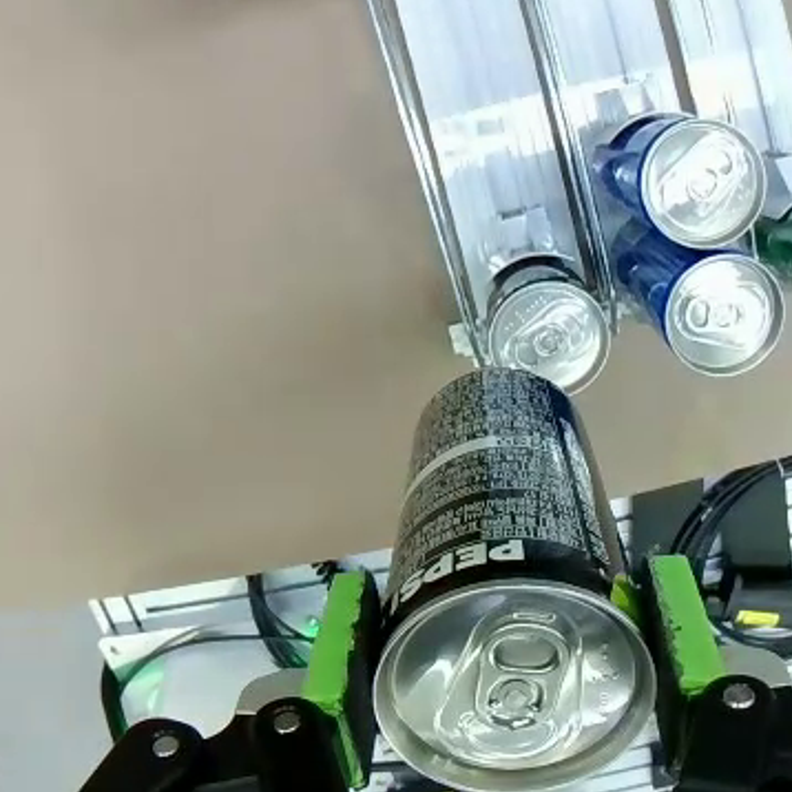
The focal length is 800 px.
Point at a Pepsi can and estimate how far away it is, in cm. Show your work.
Location: (713, 304)
Opposite edges: (676, 353), (707, 252)
Span in pixels = √((707 − 676)² + (353 − 252)²) = 106 px
True span ≈ 4.4 cm
Depth = focal length × true span / span in pixels = 800 × 4.4 / 106 = 33.2 cm
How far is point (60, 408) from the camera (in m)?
0.49
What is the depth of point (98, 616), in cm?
71.3
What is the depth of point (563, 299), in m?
0.33
